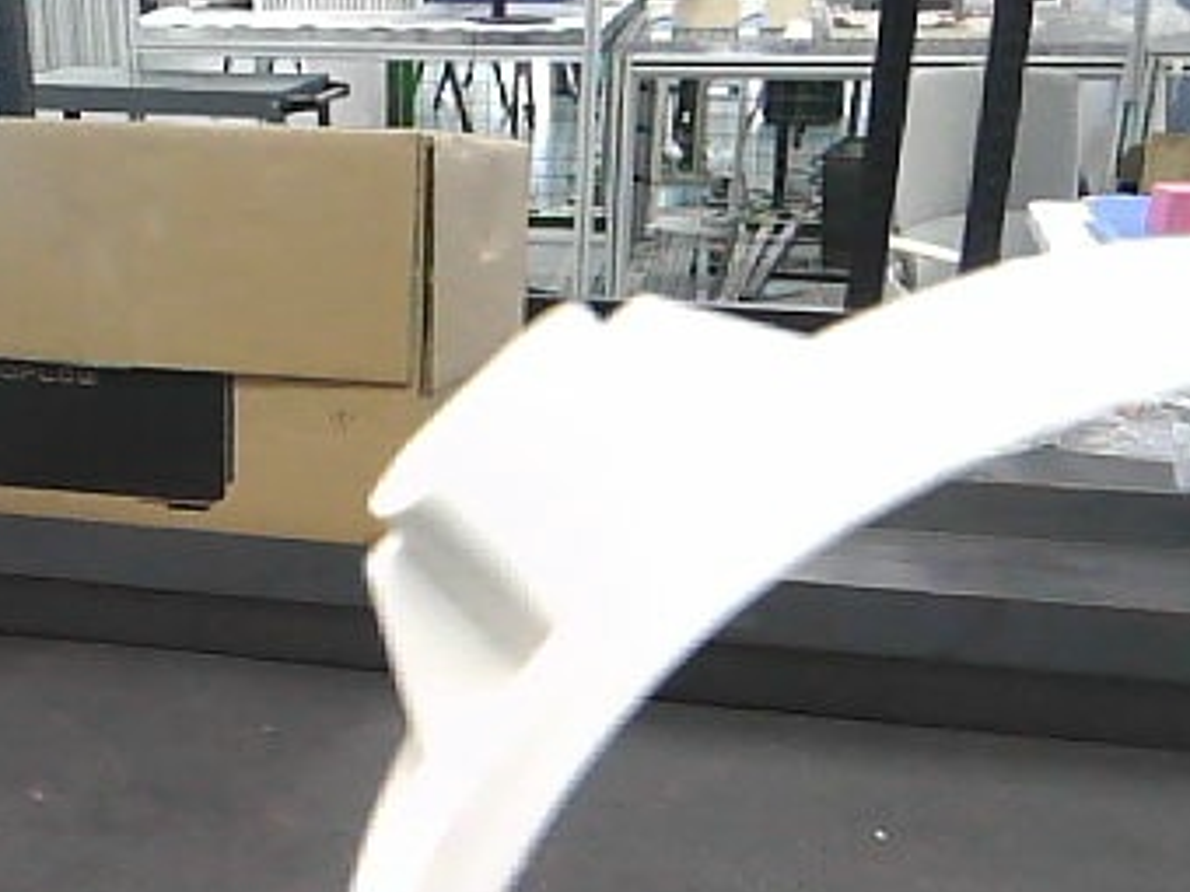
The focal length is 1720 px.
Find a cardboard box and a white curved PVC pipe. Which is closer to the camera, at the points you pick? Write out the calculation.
Cardboard box: pixel (180, 327), depth ≈ 93.0 cm
White curved PVC pipe: pixel (631, 473), depth ≈ 9.5 cm
Depths: 9.5 < 93.0
Closer: white curved PVC pipe
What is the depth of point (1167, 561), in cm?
102.8
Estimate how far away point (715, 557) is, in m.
0.09
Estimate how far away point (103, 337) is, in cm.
94.2
